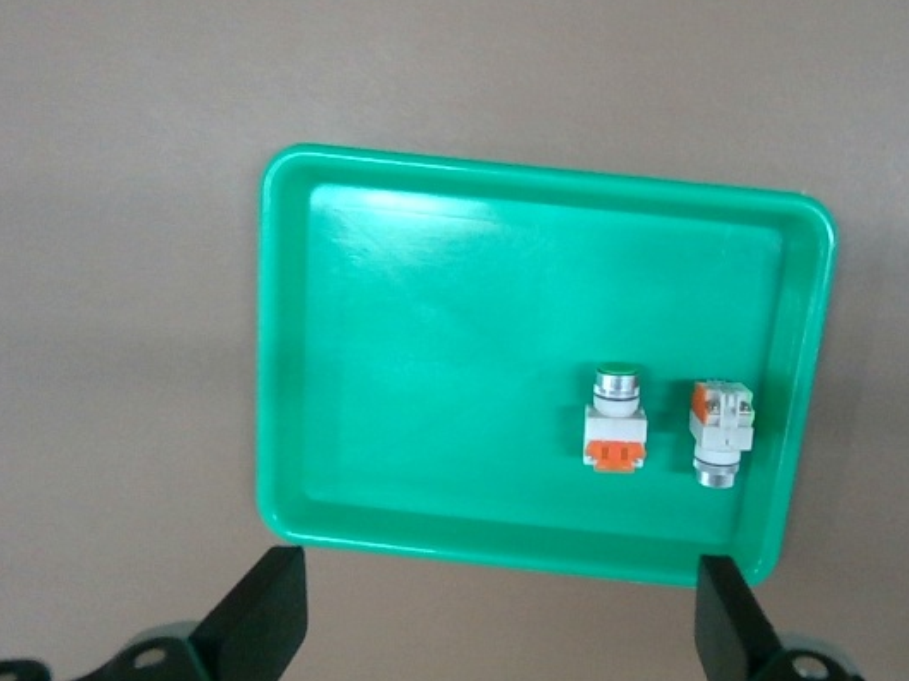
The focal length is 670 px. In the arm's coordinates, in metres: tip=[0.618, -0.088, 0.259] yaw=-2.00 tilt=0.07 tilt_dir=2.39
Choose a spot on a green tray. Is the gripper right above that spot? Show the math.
Green tray: at (421, 335)
Going straight down, the gripper lands at: (537, 374)
Offset right in the image ~ -0.073 m
Offset up in the image ~ 0.027 m
Image right, in the arm's axes = (cos(yaw), sin(yaw)) = (cos(-2.00), sin(-2.00)) = (-0.416, -0.909)
Image up, in the arm's axes = (-sin(yaw), cos(yaw)) = (0.909, -0.416)
Move = offset right * image right + offset up * image up = -0.073 * (-0.416, -0.909) + 0.027 * (0.909, -0.416) = (0.055, 0.055) m
Target = tip + move = (0.618, -0.088) + (0.055, 0.055) = (0.673, -0.033) m
Distance to move = sqrt(0.055**2 + 0.055**2) = 0.078 m
Lined up (within 0.02 m)? 0.078 >= 0.02, so no
